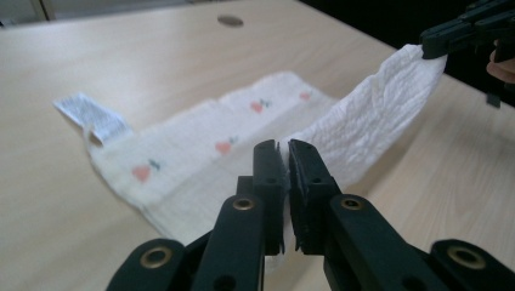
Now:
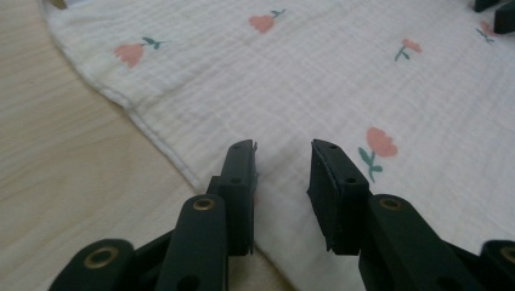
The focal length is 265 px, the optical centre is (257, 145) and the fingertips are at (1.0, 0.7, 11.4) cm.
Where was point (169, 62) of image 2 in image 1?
[166, 178]
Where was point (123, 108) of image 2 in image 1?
[140, 210]
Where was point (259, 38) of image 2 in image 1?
[221, 158]
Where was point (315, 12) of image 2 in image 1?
[257, 138]
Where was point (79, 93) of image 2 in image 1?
[110, 203]
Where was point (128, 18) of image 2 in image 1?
[140, 150]
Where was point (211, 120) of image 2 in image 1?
[192, 215]
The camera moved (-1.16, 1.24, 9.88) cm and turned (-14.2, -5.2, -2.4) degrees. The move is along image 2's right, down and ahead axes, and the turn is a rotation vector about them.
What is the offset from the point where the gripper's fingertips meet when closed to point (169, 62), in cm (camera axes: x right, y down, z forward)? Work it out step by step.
Match in image 1: (166, 178)
Lens distortion: small
With the camera's turn undone = (166, 178) rotated by (14.2, 5.2, 2.4) degrees = (192, 109)
Shift in y = 109 - 62 = 47 px
Pixels from centre = 109 - 145 = -36 px
Depth = (focal length * move down - pixels from centre * move ahead) / shift = (265 * 1.24 - (-36) * 9.88) / 47 = (328.6 - (-355.68)) / 47 = 684.28 / 47 = 14.6 cm
Right of the camera = (x - centre x) * depth / focal length = (169 - 257) * 14.6 / 265 = -4.8 cm
Down from the camera = (y - centre y) * depth / focal length = (62 - 145) * 14.6 / 265 = -4.6 cm
From the fingertips = (right, down, depth) - fingertips = (-4.8, -4.6, 14.6) - (1.0, 0.7, 11.4) = (-5.8, -5.3, 3.2) cm
If I closed now, would that point be between the fingertips? no
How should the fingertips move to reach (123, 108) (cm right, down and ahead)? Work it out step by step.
Match in image 1: (140, 210)
Lens distortion: small
With the camera's turn undone = (140, 210) rotated by (14.2, 5.2, 2.4) degrees = (169, 138)
Shift in x = 169 - 123 = 46 px
Pixels from centre = 169 - 257 = -88 px
Depth = (focal length * move right - pixels from centre * move ahead) / shift = (265 * (-1.16) - (-88) * 9.88) / 46 = (-307.4 - (-869.44)) / 46 = 562.04 / 46 = 12.2 cm
Right of the camera = (x - centre x) * depth / focal length = (123 - 257) * 12.2 / 265 = -6.2 cm
Down from the camera = (y - centre y) * depth / focal length = (108 - 145) * 12.2 / 265 = -1.7 cm
From the fingertips = (right, down, depth) - fingertips = (-6.2, -1.7, 12.2) - (1.0, 0.7, 11.4) = (-7.2, -2.4, 0.8) cm
If I closed now, would that point be between the fingertips? no
